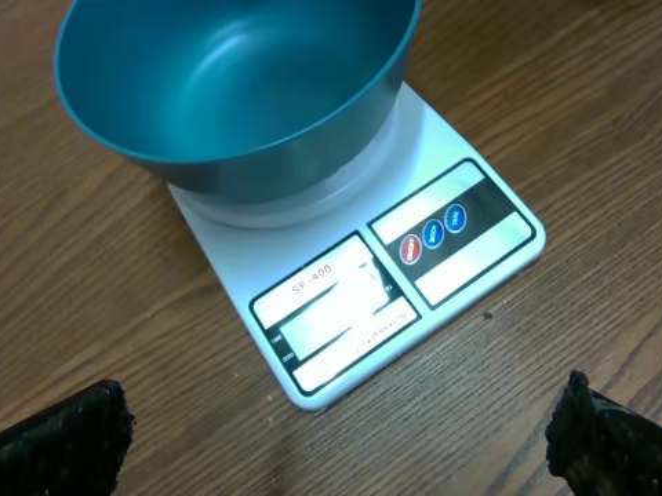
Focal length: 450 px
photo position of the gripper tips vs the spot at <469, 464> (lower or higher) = higher
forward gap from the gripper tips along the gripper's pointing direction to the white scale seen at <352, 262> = 13 cm
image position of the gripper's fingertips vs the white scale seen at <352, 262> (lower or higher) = lower
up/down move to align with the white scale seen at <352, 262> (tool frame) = 3 cm down
